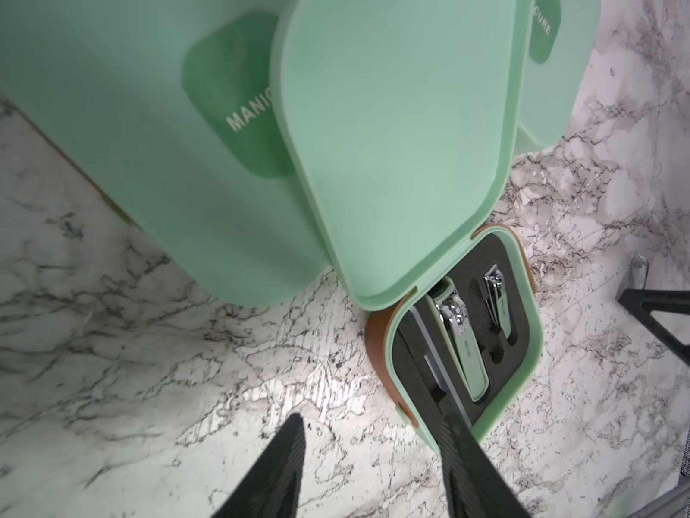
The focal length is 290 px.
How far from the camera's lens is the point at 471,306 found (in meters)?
0.159

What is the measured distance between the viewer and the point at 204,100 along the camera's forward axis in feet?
0.281

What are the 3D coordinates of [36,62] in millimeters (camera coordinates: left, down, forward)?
(69, -41, 71)

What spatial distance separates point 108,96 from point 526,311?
0.216m

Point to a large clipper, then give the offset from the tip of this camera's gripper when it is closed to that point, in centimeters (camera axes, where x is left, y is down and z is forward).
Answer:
[464,341], offset (-6.1, -0.8, 6.4)

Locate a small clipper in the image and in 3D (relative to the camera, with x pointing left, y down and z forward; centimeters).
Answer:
(497, 300), at (-9.3, 2.4, 16.7)

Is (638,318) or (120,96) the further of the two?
(638,318)

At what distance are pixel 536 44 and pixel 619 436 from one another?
39.4cm

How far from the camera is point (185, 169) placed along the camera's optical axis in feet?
0.280

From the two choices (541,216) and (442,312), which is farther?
(541,216)

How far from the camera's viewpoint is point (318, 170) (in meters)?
0.081

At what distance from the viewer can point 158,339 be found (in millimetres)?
110

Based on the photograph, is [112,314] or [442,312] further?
[442,312]

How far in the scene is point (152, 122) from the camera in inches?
3.20

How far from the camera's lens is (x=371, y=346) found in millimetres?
142

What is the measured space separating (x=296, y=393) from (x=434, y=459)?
10.8 centimetres

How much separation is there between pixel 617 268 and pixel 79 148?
1.222 ft

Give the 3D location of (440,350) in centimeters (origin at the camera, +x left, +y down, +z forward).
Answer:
(-5.2, 4.6, 15.2)

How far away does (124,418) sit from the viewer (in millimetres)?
108
